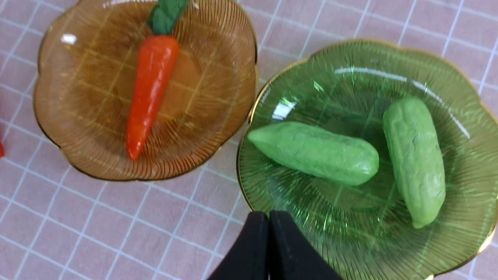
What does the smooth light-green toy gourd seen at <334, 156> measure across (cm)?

4.7 centimetres

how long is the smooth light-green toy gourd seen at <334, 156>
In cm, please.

13.0 centimetres

